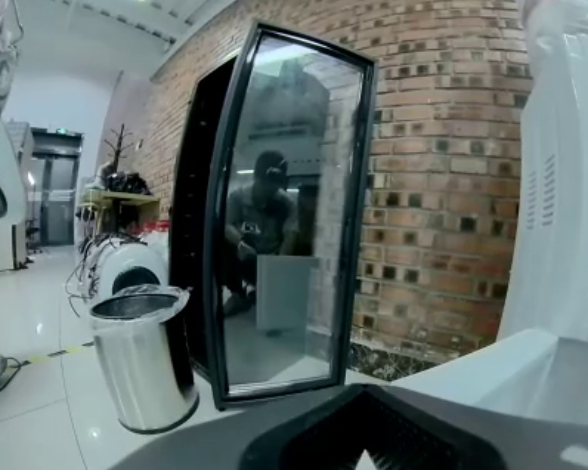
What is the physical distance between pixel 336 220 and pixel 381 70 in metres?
0.624

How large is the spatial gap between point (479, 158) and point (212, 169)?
69.8 cm

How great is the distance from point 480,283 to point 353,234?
398 millimetres

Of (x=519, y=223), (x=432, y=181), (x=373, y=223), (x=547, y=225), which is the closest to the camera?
(x=547, y=225)

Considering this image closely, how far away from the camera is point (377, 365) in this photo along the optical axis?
2.097ft

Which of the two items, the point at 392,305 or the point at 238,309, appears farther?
the point at 392,305

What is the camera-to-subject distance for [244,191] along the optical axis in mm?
532

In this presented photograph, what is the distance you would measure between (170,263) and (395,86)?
97.4 centimetres

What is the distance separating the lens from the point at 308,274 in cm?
57.5

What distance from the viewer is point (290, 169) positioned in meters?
0.560

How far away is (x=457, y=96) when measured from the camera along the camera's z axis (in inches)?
21.17

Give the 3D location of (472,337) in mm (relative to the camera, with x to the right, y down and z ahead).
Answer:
(511, 295, 466)

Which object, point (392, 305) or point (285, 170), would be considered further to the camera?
point (392, 305)

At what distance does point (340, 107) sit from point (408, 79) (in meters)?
0.322

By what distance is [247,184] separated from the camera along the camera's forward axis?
534 mm

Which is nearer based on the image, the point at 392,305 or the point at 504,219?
the point at 504,219

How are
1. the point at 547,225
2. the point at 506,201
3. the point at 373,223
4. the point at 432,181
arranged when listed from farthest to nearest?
the point at 373,223
the point at 432,181
the point at 506,201
the point at 547,225

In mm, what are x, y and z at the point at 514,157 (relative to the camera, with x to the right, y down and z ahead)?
(590, -256, 425)

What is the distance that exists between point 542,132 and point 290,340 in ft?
2.401

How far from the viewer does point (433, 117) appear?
0.587 meters

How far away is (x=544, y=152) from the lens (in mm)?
219

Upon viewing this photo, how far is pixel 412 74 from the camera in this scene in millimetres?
634

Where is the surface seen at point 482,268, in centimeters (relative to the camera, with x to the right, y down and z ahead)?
(51.9, 7.7, 47.1)
